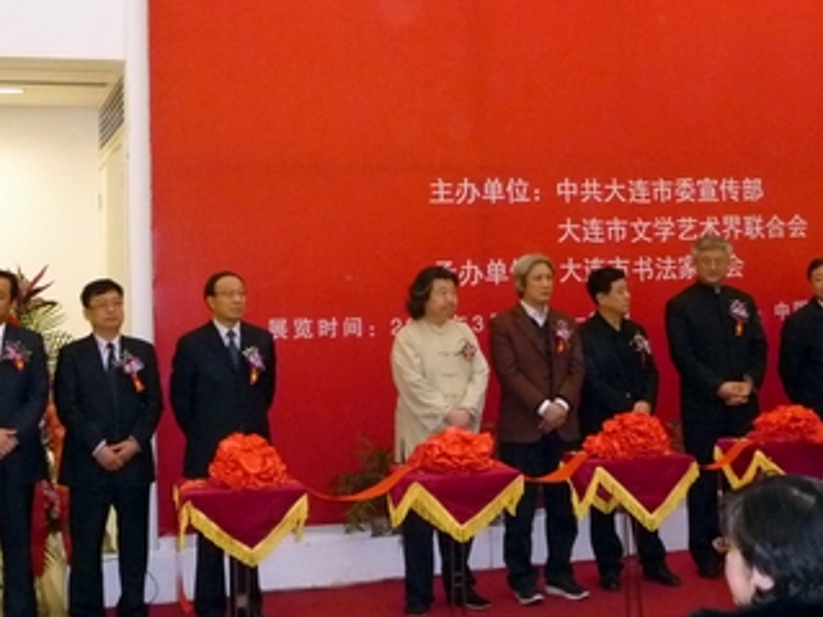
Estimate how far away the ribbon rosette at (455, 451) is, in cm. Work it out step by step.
Edge pixels: (406, 458), (495, 458)
Real size ≈ 31.6 cm
Size in pixels = 495 − 406 = 89 px
Focal length ≈ 1250 px
Depth = focal length × real size ÷ size in pixels = 1250 × 31.6 ÷ 89 = 443.8 cm
